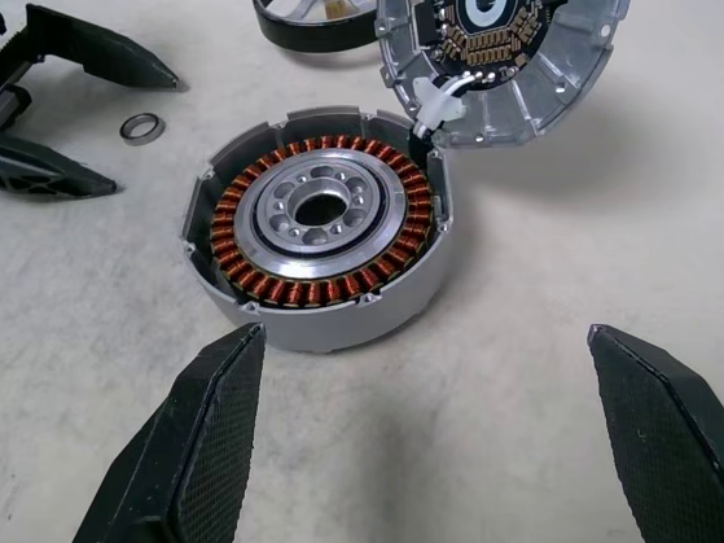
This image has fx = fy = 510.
1. Depth ordering question: point 365,450 in front of point 143,276 relative to the camera? True or false?
true
2. Could you figure out which of point 4,167 and point 272,222 is farther away?
point 4,167
3. Camera-to-point 16,218 range? I need it in cm.
21.6
4. Estimate the distance that separates point 16,218 and point 535,113. I need it in cm.
21.0
5. Point 460,478 is how far from the camera? I need it in cm.
13.2
6. If I'm looking through this camera, how far away is point 535,113? I need it in cm.
14.0
